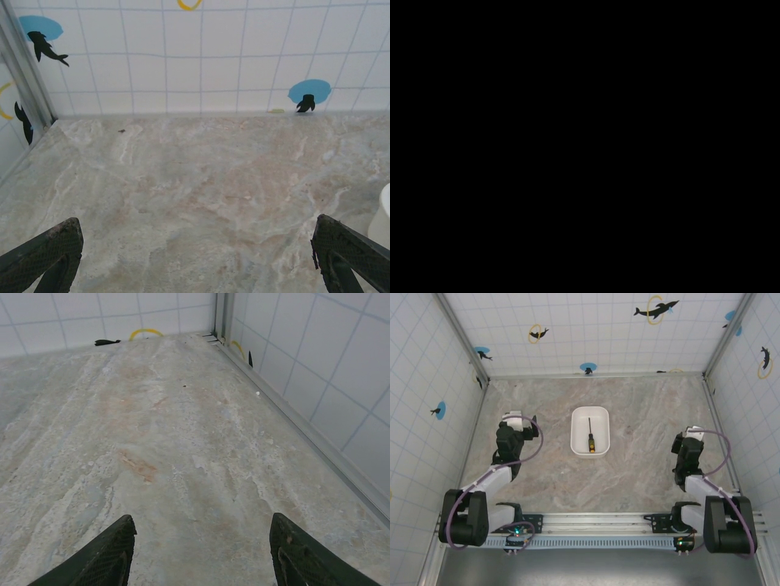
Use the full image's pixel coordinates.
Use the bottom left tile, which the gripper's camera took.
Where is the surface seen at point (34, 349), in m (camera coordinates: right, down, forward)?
(-0.304, -0.169, 0.440)

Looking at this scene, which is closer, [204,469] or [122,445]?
[204,469]

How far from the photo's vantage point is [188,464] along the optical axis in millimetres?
246

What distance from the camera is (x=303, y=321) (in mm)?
331

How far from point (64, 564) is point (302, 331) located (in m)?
0.38

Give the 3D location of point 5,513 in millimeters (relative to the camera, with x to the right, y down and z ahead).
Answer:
(-166, 64, 204)

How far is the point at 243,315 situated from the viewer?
1.528ft

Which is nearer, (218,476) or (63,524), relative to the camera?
(63,524)

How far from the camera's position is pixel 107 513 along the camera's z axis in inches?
8.11

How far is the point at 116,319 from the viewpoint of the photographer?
1.496 ft

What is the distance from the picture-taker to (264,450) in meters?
0.26

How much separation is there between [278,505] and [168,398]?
195 mm

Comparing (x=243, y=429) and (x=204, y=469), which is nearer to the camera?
(x=204, y=469)

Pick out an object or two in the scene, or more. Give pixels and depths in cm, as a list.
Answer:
- tiled side wall (317,372): 33.1 cm

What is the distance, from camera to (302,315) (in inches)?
13.00

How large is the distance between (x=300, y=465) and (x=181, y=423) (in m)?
0.14

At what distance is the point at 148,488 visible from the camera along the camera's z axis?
0.22m

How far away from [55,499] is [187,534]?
12.5 cm
